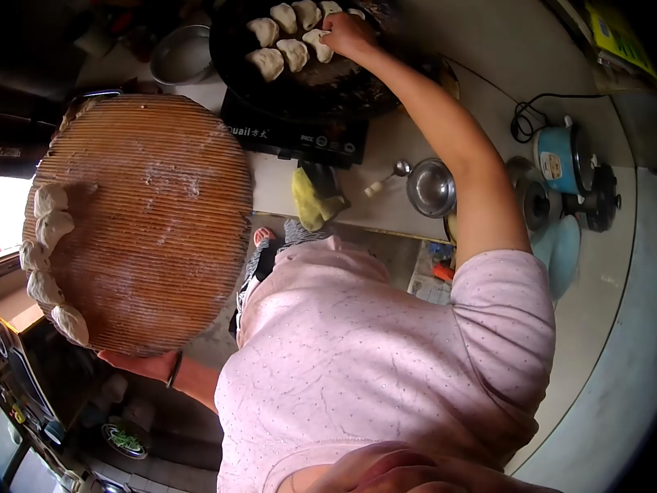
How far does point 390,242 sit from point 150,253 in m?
1.33

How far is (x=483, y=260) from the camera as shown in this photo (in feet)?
0.64

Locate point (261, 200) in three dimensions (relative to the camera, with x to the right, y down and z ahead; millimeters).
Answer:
(-148, -103, 546)

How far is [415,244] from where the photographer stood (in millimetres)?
1522

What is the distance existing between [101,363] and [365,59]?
2.41 metres

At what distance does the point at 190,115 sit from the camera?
286 millimetres

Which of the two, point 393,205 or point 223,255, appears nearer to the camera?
point 223,255

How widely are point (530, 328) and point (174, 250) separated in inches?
15.22

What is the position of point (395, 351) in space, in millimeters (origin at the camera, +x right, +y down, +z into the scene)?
(53, 82, 181)

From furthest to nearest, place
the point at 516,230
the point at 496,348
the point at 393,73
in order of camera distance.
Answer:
the point at 393,73, the point at 516,230, the point at 496,348

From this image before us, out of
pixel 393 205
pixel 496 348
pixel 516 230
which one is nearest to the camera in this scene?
pixel 496 348

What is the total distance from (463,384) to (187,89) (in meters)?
0.71

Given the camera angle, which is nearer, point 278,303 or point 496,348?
point 496,348

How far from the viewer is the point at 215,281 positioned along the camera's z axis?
30.6cm

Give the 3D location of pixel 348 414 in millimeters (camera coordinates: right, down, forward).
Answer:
(18, 129, 163)

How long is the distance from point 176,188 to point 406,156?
1.662 feet

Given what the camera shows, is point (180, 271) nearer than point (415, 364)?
No

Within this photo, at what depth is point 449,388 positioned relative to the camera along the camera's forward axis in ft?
0.50

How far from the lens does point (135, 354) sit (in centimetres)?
24.9

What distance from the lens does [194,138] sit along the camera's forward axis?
290 mm

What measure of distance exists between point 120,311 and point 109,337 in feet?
0.16

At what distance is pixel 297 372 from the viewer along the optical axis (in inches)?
7.90

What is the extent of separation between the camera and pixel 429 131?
28.5 cm
